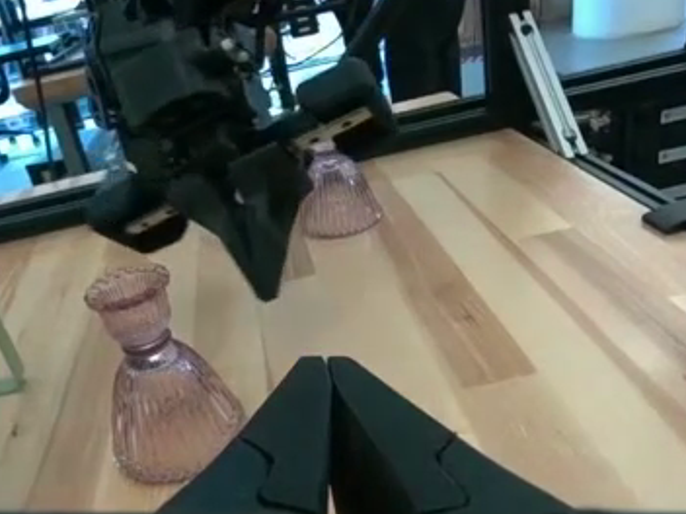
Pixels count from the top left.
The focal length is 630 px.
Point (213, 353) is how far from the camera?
That's 0.388m.
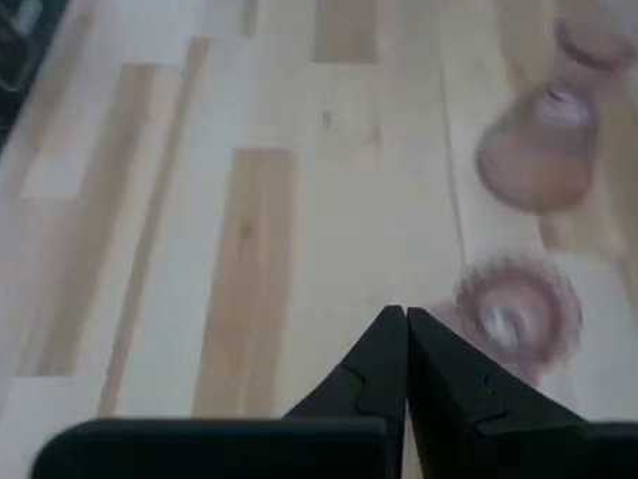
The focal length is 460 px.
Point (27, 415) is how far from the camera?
That's 0.219m.
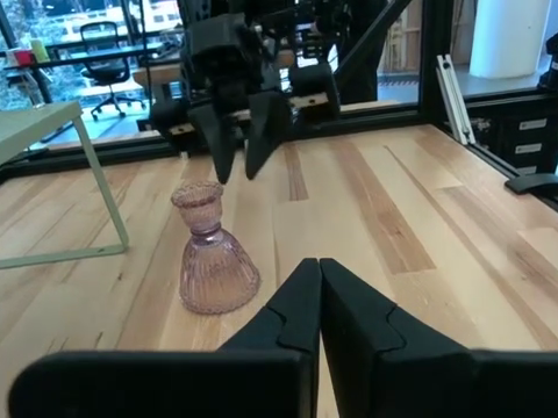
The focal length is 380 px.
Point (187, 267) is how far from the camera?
That's 0.313m.
